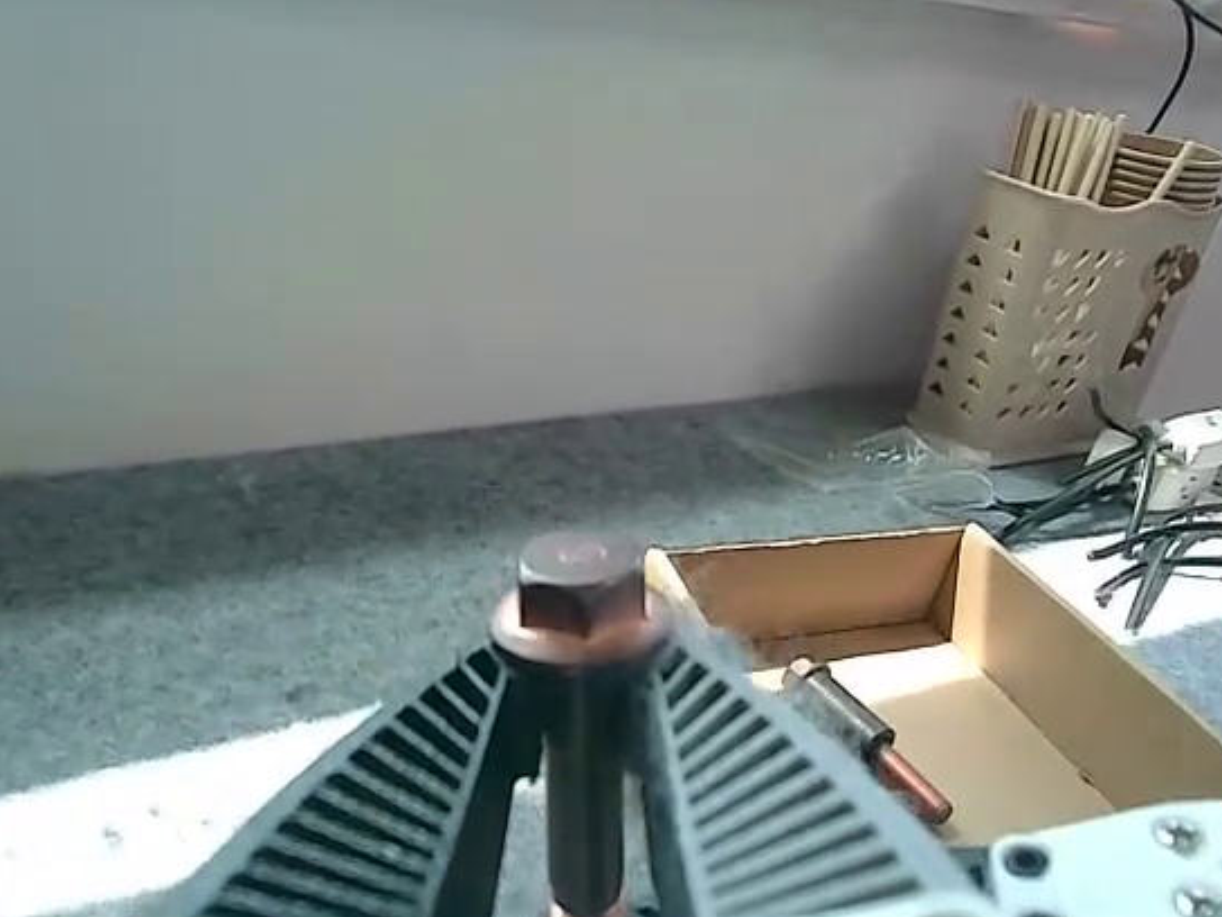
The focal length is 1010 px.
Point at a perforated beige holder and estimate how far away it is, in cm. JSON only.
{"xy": [1070, 286], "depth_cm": 56.2}
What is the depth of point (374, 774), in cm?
10.0
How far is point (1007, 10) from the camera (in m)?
0.575
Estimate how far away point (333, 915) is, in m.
0.083
